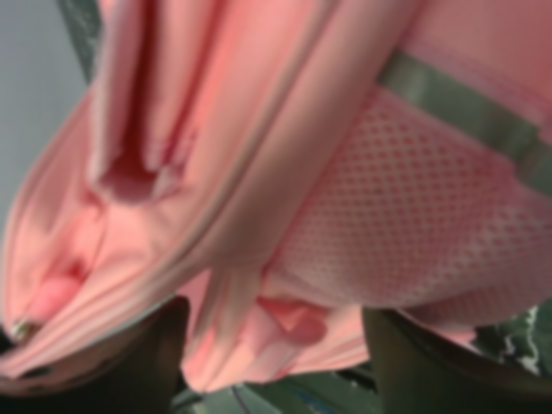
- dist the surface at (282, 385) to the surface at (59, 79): 28.2 in
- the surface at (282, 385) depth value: 21.9 in
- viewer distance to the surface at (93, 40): 22.8 in
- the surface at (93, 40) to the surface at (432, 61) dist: 26.0 in
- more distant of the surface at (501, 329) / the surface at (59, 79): the surface at (59, 79)
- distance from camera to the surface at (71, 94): 26.5 in
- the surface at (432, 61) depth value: 3.7 in
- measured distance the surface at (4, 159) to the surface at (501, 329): 31.7 in
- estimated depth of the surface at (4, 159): 24.9 in
